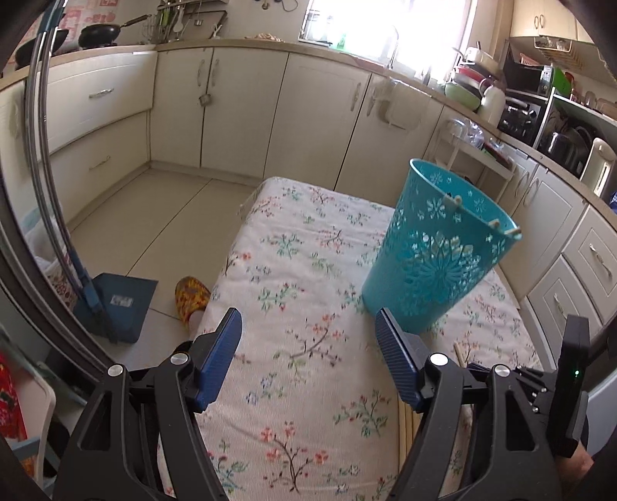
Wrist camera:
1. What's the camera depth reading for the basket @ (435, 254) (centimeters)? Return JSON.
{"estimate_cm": 16.8}
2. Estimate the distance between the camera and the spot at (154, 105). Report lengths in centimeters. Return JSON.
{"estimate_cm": 90.9}
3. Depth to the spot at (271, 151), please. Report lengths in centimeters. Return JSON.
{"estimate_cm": 108.7}
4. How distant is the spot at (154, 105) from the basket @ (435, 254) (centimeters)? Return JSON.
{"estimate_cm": 142.3}
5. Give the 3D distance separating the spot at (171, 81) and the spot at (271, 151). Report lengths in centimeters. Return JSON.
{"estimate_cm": 68.6}
